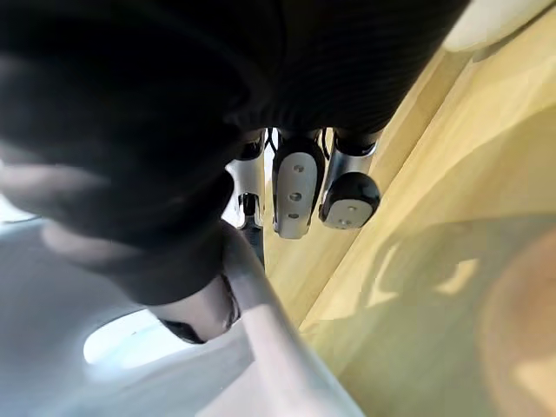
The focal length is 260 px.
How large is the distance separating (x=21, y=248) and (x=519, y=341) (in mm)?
207

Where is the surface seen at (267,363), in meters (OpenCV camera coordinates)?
(-0.001, 0.039, 0.070)

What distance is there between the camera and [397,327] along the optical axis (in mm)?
138

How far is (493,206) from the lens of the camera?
120 mm

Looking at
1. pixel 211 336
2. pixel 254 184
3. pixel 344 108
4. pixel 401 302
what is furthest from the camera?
pixel 401 302

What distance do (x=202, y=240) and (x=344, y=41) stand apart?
2.21 inches

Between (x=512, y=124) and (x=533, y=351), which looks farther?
(x=512, y=124)

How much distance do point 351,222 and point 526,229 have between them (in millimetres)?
69

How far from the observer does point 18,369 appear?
0.099 m

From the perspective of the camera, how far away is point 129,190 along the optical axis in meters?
0.048

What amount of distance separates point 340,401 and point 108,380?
0.340 feet

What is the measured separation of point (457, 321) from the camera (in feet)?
0.370

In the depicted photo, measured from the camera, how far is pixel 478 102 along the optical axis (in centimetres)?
15.5

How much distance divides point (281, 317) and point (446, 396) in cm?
8.8

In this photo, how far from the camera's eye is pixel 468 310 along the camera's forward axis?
0.362 feet

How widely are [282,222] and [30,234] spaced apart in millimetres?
115

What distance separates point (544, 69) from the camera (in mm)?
126

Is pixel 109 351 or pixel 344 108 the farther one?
pixel 109 351

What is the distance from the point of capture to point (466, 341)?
0.351 ft

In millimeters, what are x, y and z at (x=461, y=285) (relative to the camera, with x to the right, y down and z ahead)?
(86, 30, 118)

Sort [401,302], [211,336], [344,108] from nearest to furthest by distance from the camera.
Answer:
[344,108], [211,336], [401,302]

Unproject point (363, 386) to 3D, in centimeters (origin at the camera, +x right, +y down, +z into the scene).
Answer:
(5.0, 9.1, 14.1)
